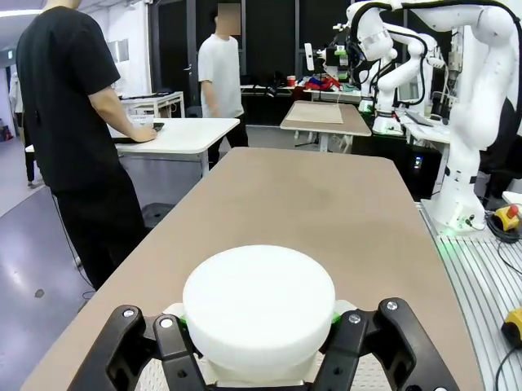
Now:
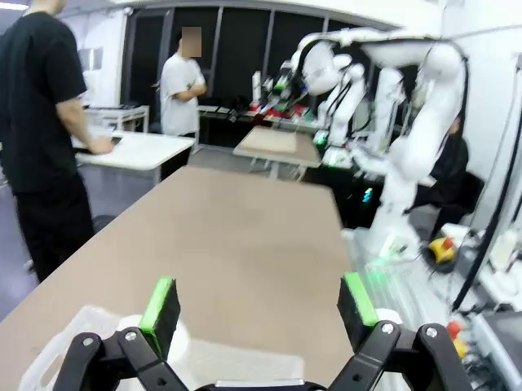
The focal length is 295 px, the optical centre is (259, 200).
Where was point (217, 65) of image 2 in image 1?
[247, 44]
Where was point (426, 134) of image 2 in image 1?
[489, 97]
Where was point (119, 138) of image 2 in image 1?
[161, 124]
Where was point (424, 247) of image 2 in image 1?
[488, 215]
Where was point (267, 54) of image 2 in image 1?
[297, 28]
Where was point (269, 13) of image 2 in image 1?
out of view
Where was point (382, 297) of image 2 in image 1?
[459, 269]
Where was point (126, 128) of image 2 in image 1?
[163, 114]
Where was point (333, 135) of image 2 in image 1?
[380, 103]
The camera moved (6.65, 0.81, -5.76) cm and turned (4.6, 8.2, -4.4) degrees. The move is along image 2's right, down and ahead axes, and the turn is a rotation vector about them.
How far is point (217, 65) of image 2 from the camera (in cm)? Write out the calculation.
Same point in image 1: (247, 44)
Lens distortion: too large to triangulate
Depth ≈ 457.4 cm
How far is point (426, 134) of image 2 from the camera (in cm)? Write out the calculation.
Same point in image 1: (489, 97)
Lens distortion: too large to triangulate
Depth ≈ 77.1 cm
